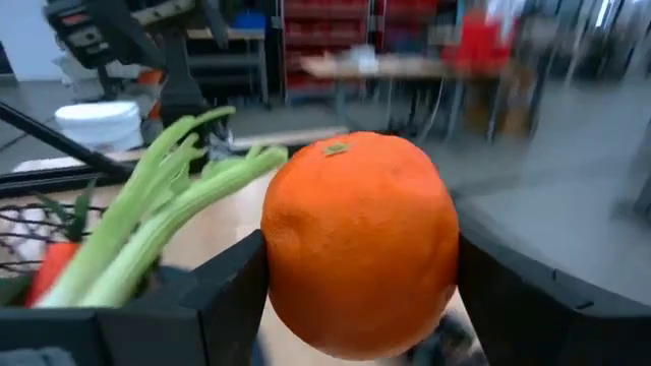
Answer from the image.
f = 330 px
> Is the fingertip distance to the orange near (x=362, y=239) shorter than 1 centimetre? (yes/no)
No.
